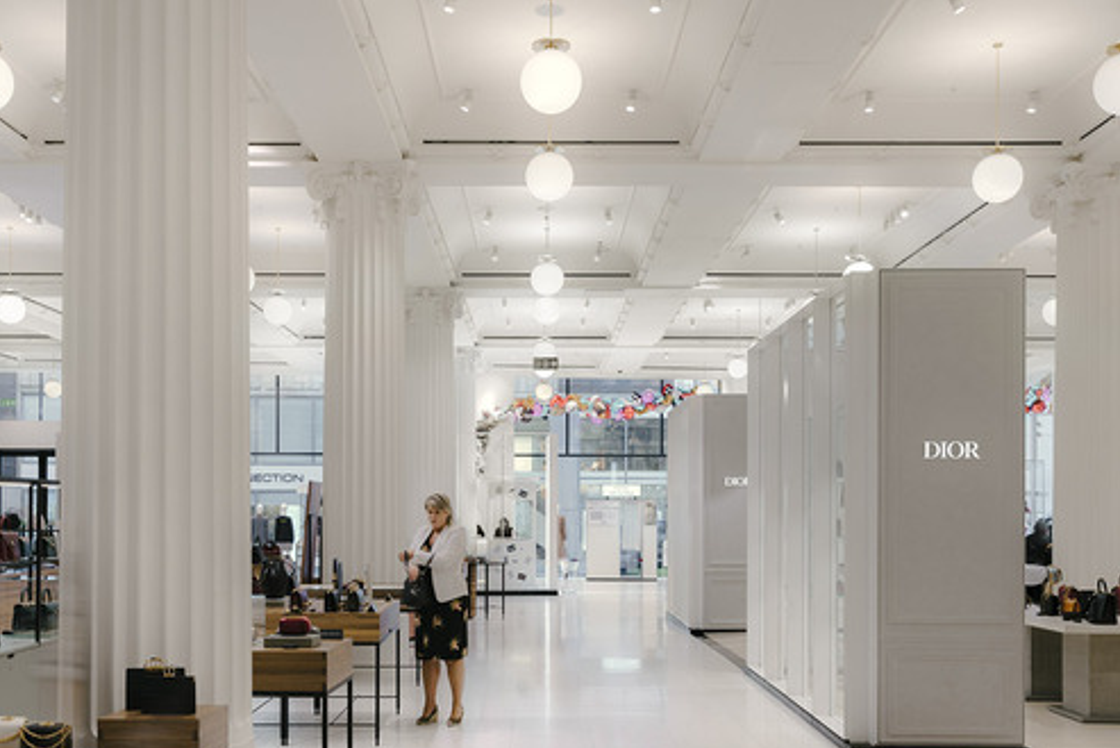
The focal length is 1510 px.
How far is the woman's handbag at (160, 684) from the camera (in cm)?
546.1
